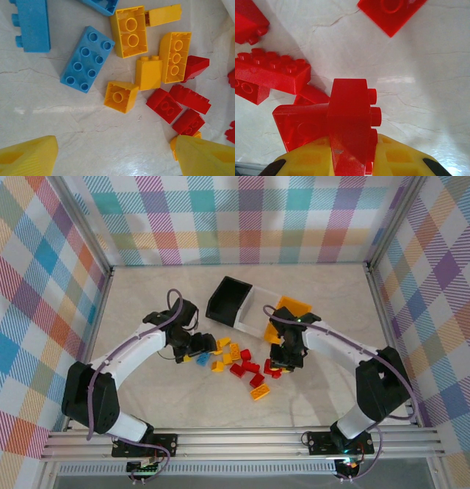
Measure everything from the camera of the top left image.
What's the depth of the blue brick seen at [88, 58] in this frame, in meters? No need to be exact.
0.15 m
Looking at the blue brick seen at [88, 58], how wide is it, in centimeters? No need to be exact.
3 cm
